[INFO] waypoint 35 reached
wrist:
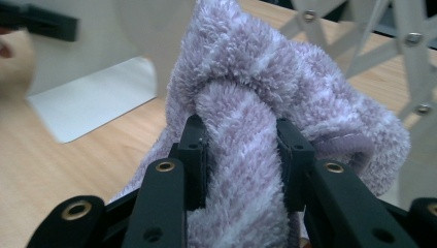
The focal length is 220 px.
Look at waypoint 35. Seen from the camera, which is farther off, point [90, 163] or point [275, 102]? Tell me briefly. It would be point [90, 163].
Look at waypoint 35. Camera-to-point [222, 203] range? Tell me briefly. Approximately 75 millimeters.
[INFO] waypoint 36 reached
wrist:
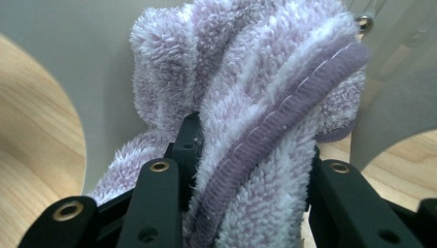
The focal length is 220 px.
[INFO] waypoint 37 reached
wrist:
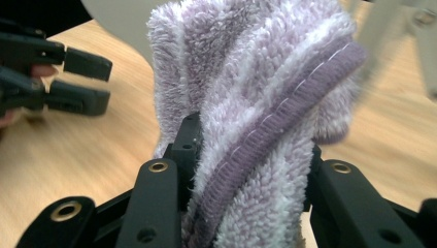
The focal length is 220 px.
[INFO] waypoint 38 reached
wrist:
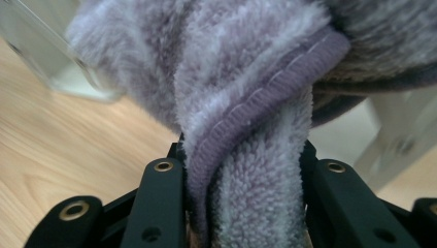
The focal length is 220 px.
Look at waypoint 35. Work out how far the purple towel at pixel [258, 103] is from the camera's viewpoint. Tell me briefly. 93 millimeters or so.
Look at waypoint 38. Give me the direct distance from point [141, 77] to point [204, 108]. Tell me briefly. Around 30 millimeters, point to point.
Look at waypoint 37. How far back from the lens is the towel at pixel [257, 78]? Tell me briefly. 72 millimeters or so.
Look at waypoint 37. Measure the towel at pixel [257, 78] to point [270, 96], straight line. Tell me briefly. roughly 8 millimeters
